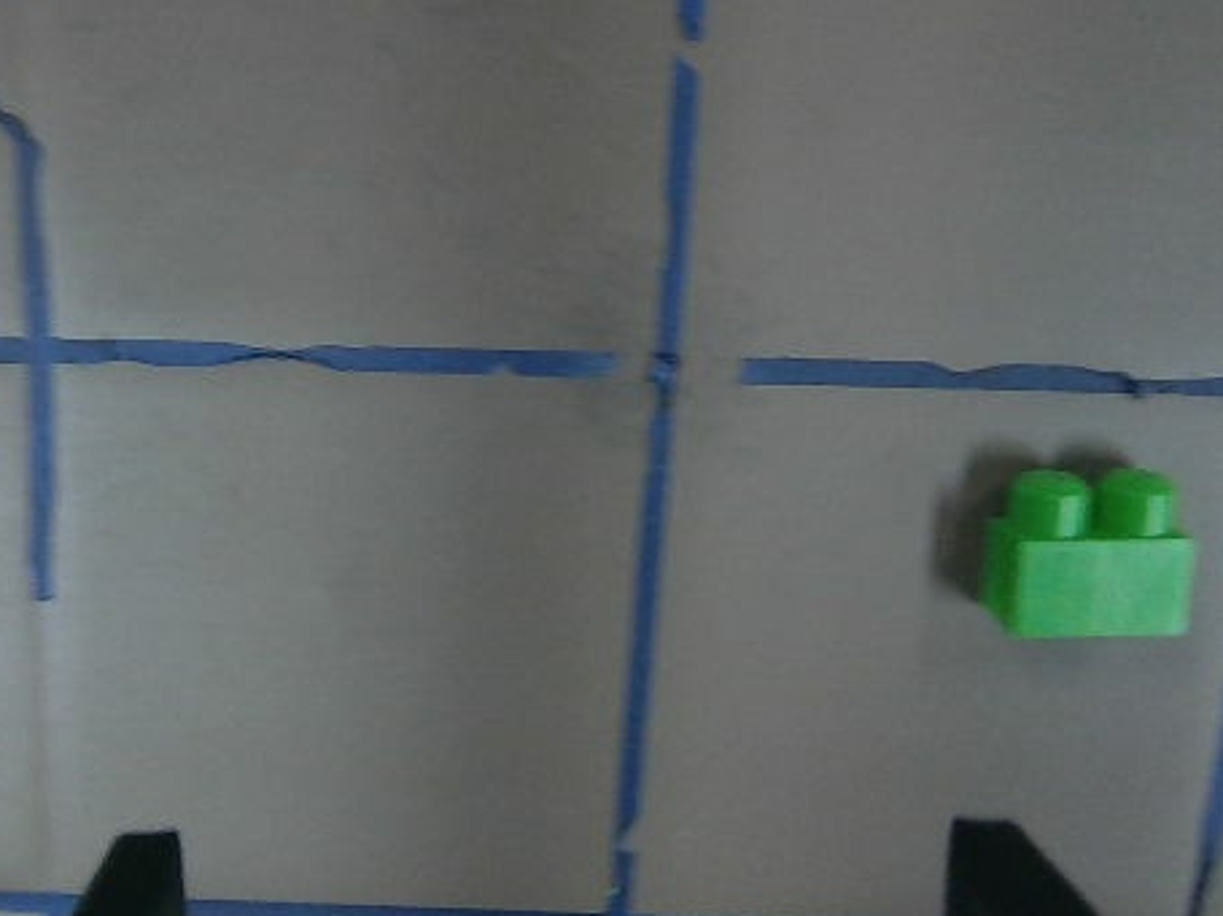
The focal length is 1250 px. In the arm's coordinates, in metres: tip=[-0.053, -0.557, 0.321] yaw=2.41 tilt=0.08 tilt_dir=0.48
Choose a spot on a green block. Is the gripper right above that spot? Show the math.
Green block: pixel (1086, 564)
Spot straight below the gripper: (523, 415)
Error right in the picture ≈ 0.205 m
Error up in the picture ≈ -0.054 m
Picture right, in the arm's axes = (cos(yaw), sin(yaw)) = (cos(2.41), sin(2.41)) = (-0.744, 0.668)
Picture up, in the arm's axes = (-sin(yaw), cos(yaw)) = (-0.668, -0.744)
Move = error right × picture right + error up × picture up = 0.205 × (-0.744, 0.668) + (-0.054) × (-0.668, -0.744) = (-0.116, 0.177) m
Target = tip + move = (-0.053, -0.557) + (-0.116, 0.177) = (-0.169, -0.380) m
Length of the move = √((-0.116)² + 0.177²) = 0.212 m
Lined up (within 0.02 m)? 0.212 ≥ 0.02, so no
